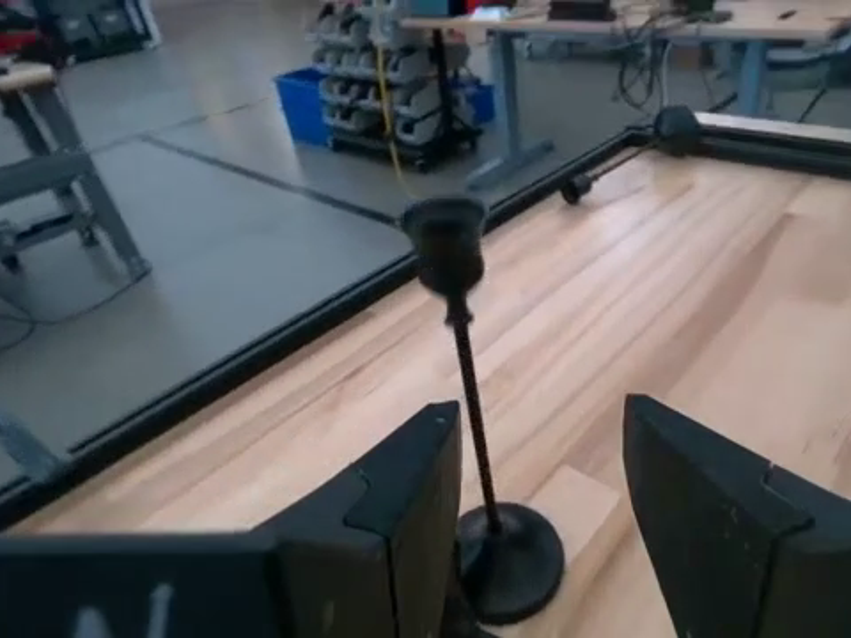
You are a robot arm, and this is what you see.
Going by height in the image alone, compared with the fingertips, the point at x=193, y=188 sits higher.
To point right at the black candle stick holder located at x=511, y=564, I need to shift 0 centimeters left and 16 centimeters down.
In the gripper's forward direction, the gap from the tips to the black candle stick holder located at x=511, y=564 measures 14 centimeters.
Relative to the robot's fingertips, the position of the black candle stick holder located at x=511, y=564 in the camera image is lower.
